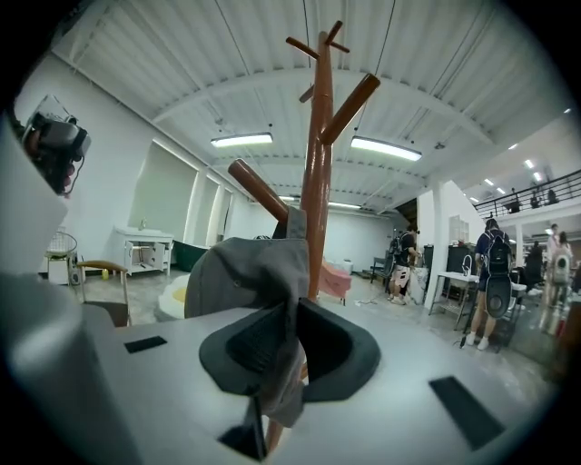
### Which is the more faraway one, the brown wooden coat stand at 317,173 or the point at 395,213?
the point at 395,213

### Depth to the point at 338,223, please. [meters]
roughly 4.90 meters

### Where along the depth axis is the point at 349,139, counting from the camera in meters?
roughly 2.06 meters

### From where this photo was taken, how far away is the point at 168,210 in meters?
roughly 2.61 meters

